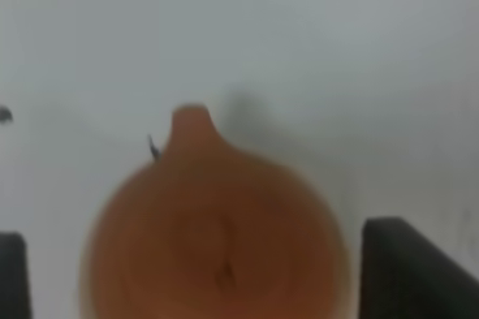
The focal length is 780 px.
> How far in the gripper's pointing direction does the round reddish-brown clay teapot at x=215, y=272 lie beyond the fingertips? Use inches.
4.4
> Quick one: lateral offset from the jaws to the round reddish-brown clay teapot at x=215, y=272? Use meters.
0.015 right
